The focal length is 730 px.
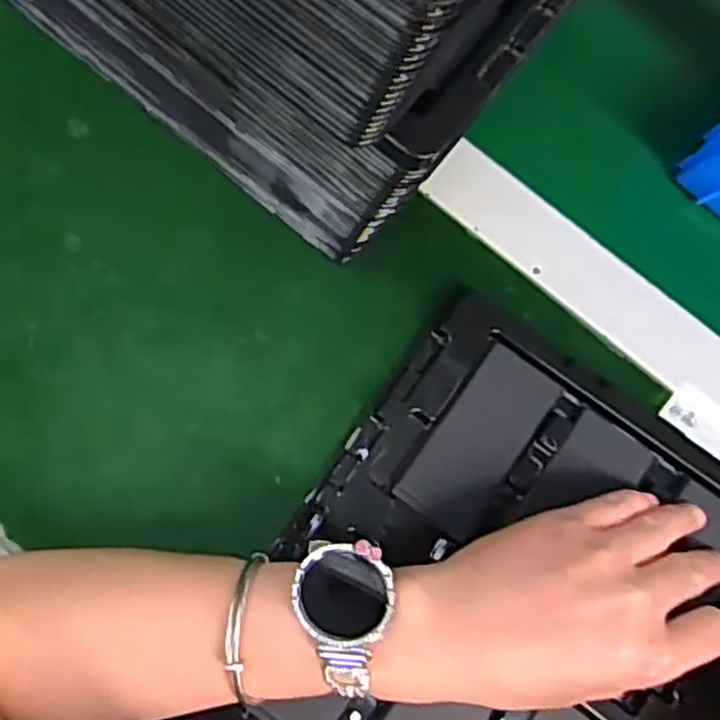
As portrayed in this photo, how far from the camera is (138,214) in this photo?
395mm

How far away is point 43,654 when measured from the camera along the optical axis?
308 mm

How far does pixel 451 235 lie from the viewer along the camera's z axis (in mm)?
427

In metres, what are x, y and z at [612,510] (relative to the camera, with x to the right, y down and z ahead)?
(0.110, 0.068, 0.376)

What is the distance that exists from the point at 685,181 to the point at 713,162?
1.13 inches

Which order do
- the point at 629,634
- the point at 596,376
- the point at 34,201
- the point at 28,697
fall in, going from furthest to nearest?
the point at 596,376 → the point at 34,201 → the point at 629,634 → the point at 28,697

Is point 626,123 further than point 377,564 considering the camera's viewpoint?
Yes

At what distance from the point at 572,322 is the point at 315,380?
0.472 ft

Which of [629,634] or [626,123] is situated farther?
[626,123]

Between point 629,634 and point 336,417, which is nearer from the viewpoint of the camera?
point 629,634

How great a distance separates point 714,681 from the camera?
1.377 feet

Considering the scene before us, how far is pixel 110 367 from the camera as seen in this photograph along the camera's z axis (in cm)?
38.7

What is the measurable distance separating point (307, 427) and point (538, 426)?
121mm

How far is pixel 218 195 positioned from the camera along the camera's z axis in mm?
403

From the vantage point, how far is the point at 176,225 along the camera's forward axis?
0.399 m

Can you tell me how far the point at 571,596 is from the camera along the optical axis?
1.135 ft

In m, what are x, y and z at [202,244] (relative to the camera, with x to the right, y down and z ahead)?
(-0.092, -0.067, 0.402)

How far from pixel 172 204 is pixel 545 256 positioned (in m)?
0.212

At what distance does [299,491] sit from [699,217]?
0.277 m

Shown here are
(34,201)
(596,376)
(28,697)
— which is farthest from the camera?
(596,376)

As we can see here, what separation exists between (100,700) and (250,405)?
0.533ft

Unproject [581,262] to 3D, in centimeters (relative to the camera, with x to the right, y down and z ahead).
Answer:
(11.6, -5.6, 43.6)

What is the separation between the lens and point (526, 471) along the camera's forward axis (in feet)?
1.355
